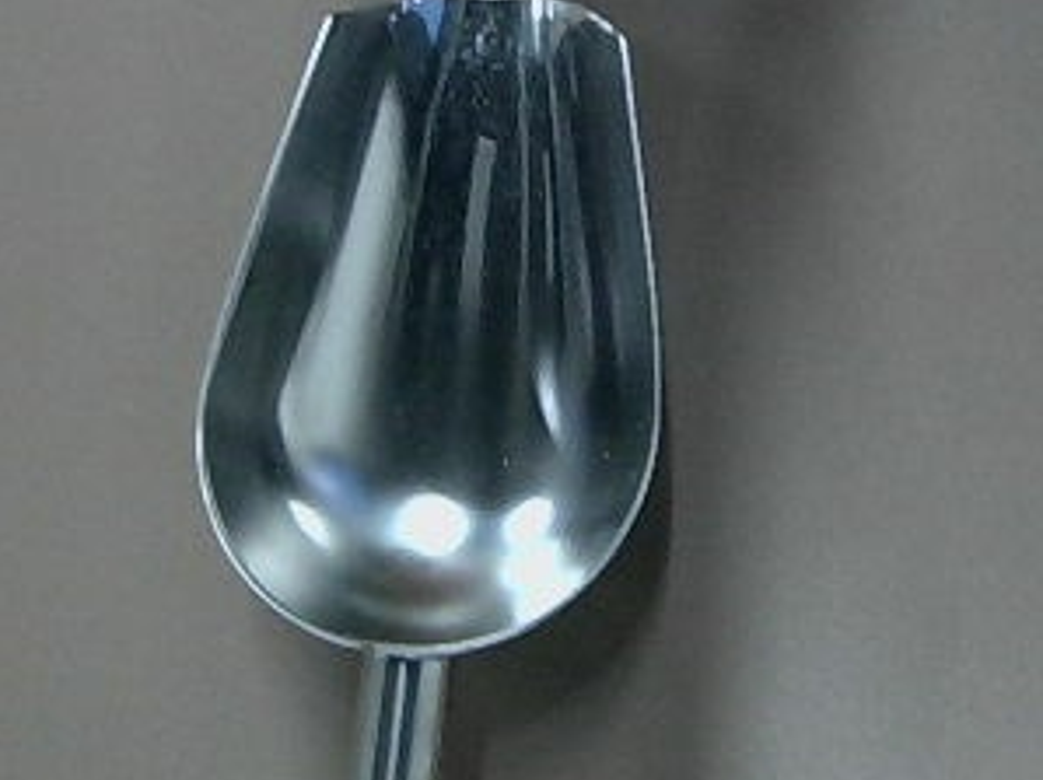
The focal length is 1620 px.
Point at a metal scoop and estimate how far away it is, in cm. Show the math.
Pixel: (428, 417)
Edge pixels: (211, 514), (635, 514)
Size in pixels = 635 − 211 = 424 px
Actual size ≈ 8.7 cm
Distance = focal length × actual size / size in pixels = 1620 × 8.7 / 424 = 33.2 cm
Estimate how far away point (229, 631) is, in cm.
37.5
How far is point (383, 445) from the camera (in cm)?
34.1
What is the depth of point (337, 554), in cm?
33.2
